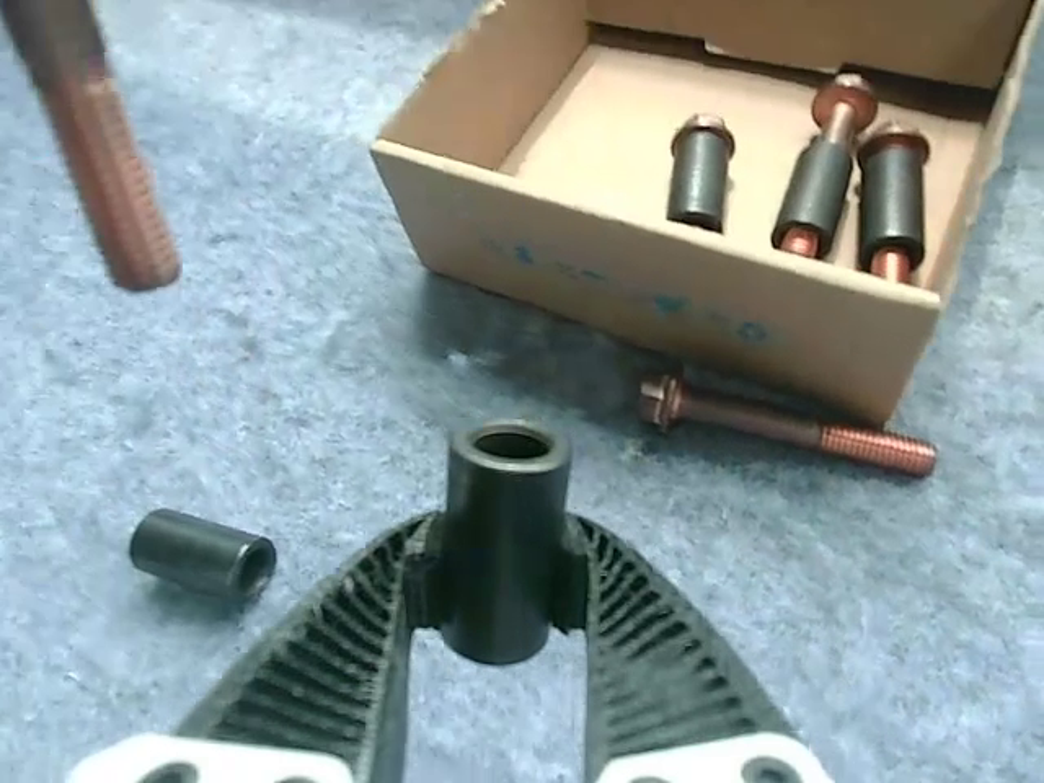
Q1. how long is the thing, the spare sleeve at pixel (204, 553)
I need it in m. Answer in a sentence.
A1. It's 0.038 m long.

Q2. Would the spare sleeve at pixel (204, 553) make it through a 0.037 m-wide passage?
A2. Yes

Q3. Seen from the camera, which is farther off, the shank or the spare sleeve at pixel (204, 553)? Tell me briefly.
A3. Looks like the spare sleeve.

